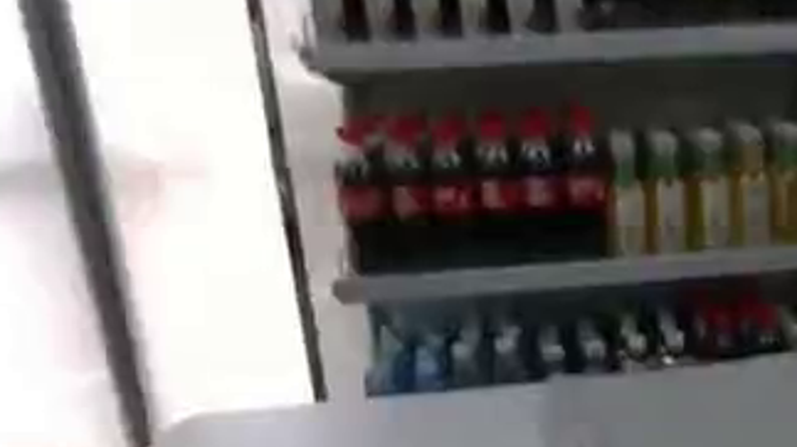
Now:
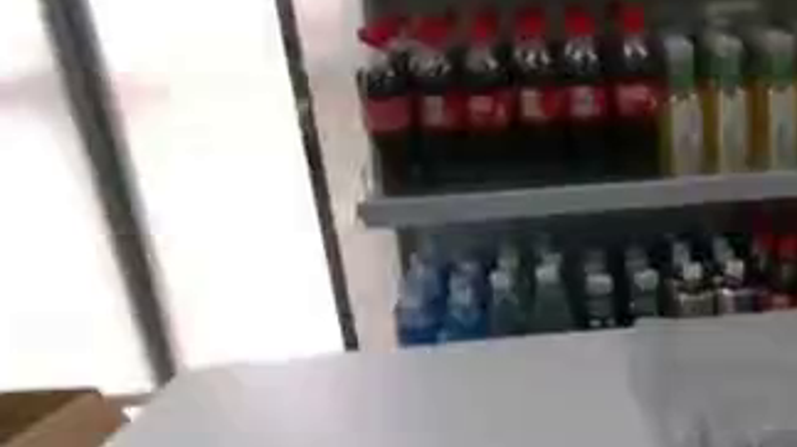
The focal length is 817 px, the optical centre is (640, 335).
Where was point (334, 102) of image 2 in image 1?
[313, 192]
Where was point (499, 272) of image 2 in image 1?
[461, 344]
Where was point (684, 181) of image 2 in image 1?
[629, 261]
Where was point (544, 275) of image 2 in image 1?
[503, 345]
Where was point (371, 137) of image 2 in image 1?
[346, 222]
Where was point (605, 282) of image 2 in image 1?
[558, 352]
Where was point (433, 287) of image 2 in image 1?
[401, 357]
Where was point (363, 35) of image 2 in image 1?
[341, 133]
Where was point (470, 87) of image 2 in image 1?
[436, 179]
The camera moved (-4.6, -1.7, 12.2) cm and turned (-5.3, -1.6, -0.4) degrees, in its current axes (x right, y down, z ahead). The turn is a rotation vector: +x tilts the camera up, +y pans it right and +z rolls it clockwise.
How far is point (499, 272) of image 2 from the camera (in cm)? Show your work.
Same point in image 1: (461, 344)
Lens distortion: small
Corrected for the turn = (461, 344) rotated by (5.3, 1.6, 0.4) degrees = (484, 267)
Shift in x = 484 − 499 = -15 px
Pixels from centre = 484 − 640 = -156 px
Depth = (focal length × move right − pixels from centre × move ahead) / shift = (817 × (-4.6) − (-156) × 12.2) / (-15) = (-3758.2 − (-1903.2)) / (-15) = -1855 / (-15) = 123.7 cm
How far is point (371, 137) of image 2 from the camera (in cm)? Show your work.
Same point in image 1: (346, 222)
Lens distortion: small
Corrected for the turn = (346, 222) rotated by (5.3, 1.6, 0.4) degrees = (368, 143)
Shift in y = 143 − 137 = 6 px, too small to triangulate
Depth by eye ≈ 116.7 cm
